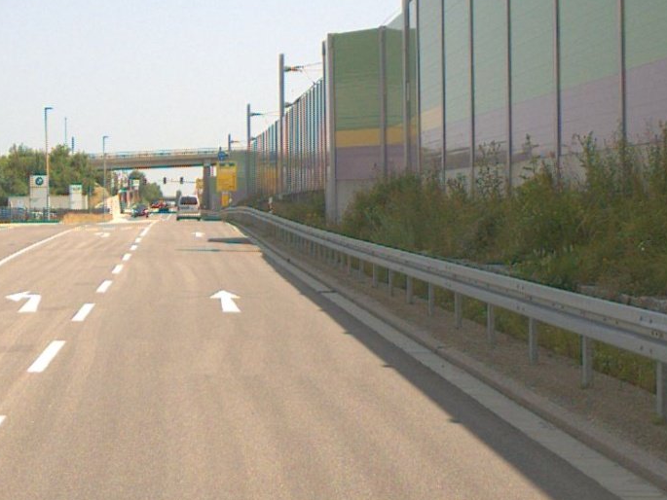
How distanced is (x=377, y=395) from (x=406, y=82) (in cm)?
3216

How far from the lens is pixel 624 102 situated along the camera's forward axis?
73.3 feet

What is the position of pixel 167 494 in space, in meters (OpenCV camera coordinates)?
(-0.88, 1.24, 8.38)

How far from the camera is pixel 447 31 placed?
3667 cm

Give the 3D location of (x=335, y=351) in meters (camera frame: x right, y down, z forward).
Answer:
(0.01, 1.01, 16.54)

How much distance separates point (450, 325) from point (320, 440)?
8952mm

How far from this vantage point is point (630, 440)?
1019 centimetres

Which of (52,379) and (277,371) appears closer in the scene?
(52,379)

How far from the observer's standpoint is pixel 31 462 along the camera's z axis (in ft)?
30.3

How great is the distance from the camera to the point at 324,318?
21.1m

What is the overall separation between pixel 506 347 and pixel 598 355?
163 cm

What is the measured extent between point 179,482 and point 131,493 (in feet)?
1.49

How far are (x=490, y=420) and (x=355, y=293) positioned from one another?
45.8 feet

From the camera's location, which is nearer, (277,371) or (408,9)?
(277,371)

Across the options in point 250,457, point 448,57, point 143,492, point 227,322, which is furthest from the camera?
point 448,57

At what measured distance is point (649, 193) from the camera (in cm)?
1873

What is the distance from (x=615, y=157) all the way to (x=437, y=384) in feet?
29.0

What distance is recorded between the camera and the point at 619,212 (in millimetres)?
20700

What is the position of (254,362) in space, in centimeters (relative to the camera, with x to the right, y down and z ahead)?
(-77, 104, 1530)

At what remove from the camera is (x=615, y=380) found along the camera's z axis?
1350cm

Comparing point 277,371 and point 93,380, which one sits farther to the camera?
point 277,371

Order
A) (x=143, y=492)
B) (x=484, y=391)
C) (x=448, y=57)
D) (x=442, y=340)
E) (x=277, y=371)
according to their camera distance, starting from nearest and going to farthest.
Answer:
(x=143, y=492)
(x=484, y=391)
(x=277, y=371)
(x=442, y=340)
(x=448, y=57)

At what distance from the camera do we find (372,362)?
15.4 meters
